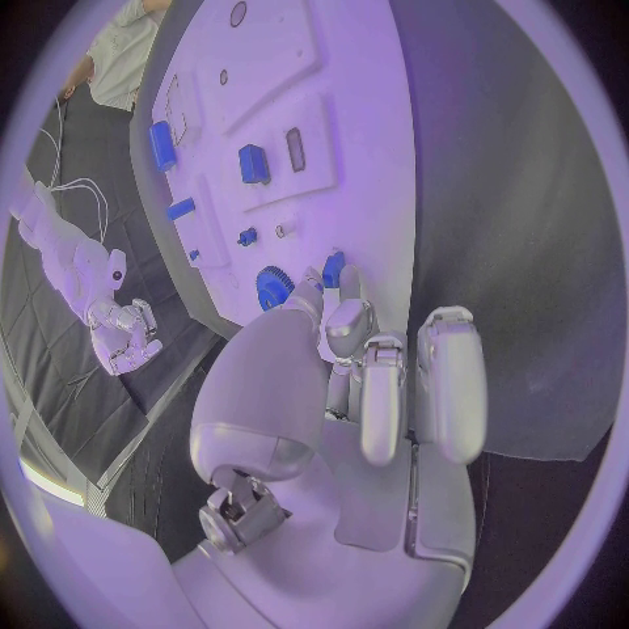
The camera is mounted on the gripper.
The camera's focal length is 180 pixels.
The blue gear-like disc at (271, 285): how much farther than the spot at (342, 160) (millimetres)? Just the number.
92
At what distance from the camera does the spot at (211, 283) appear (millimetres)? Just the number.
318
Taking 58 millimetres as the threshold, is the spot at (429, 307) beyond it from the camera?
yes
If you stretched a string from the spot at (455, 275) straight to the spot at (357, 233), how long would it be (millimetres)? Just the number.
76
